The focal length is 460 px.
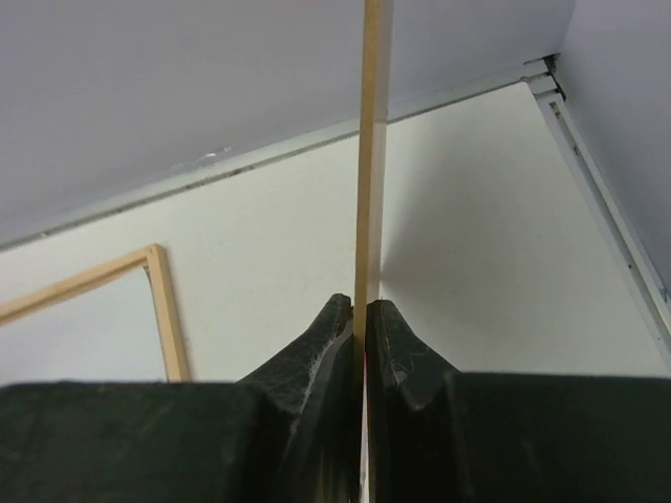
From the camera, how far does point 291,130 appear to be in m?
0.624

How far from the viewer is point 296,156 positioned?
2.036 feet

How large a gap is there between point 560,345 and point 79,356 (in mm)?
570

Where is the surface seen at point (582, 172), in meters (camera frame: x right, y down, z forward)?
(0.298, -0.096, 0.526)

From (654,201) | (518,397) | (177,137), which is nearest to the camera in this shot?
(518,397)

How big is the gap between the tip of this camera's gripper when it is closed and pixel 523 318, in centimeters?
39.1

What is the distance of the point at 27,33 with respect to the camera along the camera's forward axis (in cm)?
42.3

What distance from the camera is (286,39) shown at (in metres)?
0.487

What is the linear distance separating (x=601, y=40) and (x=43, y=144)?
2.139ft

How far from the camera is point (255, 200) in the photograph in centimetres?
61.0

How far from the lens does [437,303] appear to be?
0.510 metres

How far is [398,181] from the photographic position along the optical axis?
572 millimetres

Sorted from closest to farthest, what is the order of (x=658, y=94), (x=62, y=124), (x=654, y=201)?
(x=658, y=94) < (x=654, y=201) < (x=62, y=124)

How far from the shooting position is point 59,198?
65.4cm

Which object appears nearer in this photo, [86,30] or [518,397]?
[518,397]

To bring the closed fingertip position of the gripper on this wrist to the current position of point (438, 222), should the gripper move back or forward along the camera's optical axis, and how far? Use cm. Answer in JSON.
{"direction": "forward", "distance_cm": 39.2}

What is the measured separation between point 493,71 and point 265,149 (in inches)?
12.87

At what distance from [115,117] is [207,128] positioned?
0.102 m

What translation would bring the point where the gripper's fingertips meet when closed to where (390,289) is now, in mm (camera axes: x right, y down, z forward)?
(56, 26, 378)

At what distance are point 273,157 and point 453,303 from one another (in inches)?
12.30

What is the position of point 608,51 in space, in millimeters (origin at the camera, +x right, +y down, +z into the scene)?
(302, -221, 477)

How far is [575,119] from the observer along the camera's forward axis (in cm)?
55.8

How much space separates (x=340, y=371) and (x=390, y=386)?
1.8 cm

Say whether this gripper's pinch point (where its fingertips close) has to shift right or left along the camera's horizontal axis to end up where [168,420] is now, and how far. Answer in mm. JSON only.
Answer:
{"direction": "left", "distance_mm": 20}

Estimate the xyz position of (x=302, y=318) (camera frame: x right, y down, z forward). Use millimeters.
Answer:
(-38, 78, 541)

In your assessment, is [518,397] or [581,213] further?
[581,213]

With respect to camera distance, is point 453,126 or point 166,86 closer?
point 166,86
